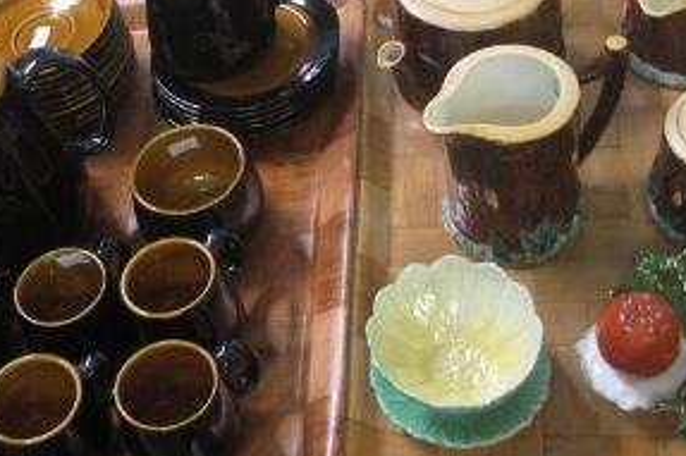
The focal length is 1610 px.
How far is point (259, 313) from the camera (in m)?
1.17
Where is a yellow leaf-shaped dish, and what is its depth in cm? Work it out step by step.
Location: (455, 333)
Endpoints: (369, 325), (541, 340)
Apparent size = √((541 - 369)² + (340 - 325)²) = 173 px
Physical size ≈ 11.9 cm
Distance from the camera = focal length × physical size / apparent size = 1610 × 11.9 / 173 = 110.7 cm
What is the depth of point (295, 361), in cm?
113.7
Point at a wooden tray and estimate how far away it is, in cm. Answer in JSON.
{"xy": [276, 328], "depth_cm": 115.5}
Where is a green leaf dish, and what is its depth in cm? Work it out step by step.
Location: (462, 418)
Endpoints: (388, 416), (541, 407)
Apparent size = √((541 - 388)² + (416 - 407)²) = 153 px
Physical size ≈ 10.2 cm
Distance from the camera = focal length × physical size / apparent size = 1610 × 10.2 / 153 = 107.3 cm
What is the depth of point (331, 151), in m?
1.25
